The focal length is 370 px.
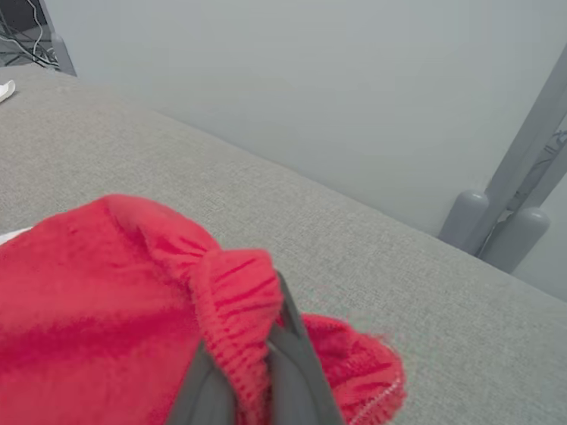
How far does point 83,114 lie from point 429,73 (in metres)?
0.394

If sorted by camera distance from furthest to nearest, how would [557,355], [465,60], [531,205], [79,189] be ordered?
[531,205] → [465,60] → [79,189] → [557,355]

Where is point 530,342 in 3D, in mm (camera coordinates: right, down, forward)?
(143, 76, 221)

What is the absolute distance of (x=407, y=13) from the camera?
0.450m

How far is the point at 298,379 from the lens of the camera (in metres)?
0.065

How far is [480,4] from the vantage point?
1.342 ft

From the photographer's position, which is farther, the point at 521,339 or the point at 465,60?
the point at 465,60

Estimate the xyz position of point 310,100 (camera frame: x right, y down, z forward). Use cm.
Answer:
(3.8, -16.7, 58.0)

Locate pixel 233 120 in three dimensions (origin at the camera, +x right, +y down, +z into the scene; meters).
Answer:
(-0.092, -0.166, 0.690)

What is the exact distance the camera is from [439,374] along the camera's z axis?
19.7 cm

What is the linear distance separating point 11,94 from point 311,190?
0.365 metres

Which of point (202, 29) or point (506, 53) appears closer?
point (506, 53)

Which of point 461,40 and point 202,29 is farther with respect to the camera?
point 202,29

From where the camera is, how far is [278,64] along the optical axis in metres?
0.577

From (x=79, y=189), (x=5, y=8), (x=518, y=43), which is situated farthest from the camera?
(x=5, y=8)

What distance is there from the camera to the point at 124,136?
1.155 feet

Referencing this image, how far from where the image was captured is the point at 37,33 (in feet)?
4.602

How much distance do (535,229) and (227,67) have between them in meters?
0.509

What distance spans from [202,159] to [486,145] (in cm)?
34.9

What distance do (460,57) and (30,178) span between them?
453 millimetres

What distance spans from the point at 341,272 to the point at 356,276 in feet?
0.033

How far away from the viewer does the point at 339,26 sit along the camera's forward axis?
1.639 ft

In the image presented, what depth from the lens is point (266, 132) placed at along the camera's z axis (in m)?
0.662
